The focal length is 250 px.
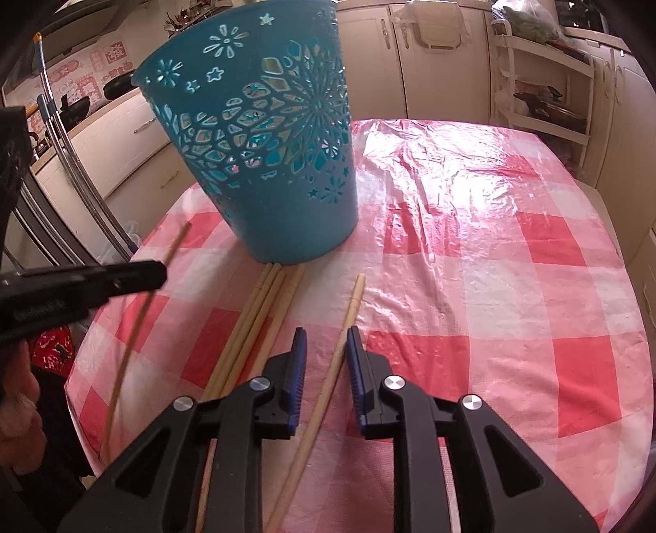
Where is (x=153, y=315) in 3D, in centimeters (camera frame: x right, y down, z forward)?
(-14.8, 3.5, 17.6)

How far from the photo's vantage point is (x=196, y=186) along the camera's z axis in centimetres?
31.7

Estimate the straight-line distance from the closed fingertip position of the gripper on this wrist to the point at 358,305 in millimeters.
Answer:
29

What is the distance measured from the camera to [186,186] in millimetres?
1185

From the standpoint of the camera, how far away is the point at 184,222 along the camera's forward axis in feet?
0.852

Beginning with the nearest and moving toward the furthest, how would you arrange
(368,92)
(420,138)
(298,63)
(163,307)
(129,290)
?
(298,63) → (129,290) → (163,307) → (420,138) → (368,92)

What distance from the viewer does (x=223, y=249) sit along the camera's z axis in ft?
0.684

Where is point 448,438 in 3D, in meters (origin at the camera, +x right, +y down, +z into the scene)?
(0.040, 0.055, 0.064)

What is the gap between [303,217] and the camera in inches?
5.80

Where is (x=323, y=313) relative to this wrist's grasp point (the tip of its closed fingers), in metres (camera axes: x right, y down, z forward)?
(-0.004, -0.014, 0.017)

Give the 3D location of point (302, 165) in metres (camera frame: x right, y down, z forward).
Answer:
(-0.013, -0.057, 0.122)

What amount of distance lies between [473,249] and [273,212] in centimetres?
13.1

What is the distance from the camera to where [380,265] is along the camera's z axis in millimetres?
160

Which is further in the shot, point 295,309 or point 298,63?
point 295,309

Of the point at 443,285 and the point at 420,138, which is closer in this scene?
the point at 443,285

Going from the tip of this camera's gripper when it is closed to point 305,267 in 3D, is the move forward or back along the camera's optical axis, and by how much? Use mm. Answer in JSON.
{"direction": "forward", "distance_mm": 44}

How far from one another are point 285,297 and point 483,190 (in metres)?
0.189

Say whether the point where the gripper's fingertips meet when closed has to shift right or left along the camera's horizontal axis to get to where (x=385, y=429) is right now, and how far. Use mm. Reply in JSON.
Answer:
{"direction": "right", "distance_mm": 17}

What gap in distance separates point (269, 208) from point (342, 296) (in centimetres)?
6.7

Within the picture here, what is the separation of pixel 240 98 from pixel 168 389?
17.1 cm

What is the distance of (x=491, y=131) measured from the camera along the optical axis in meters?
0.258

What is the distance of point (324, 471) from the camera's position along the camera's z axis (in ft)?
0.291

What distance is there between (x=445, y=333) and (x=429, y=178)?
0.501 ft

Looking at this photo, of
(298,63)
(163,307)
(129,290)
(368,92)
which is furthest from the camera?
(368,92)

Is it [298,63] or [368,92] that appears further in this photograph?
[368,92]

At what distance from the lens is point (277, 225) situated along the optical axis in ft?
0.484

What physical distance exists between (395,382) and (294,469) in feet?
0.220
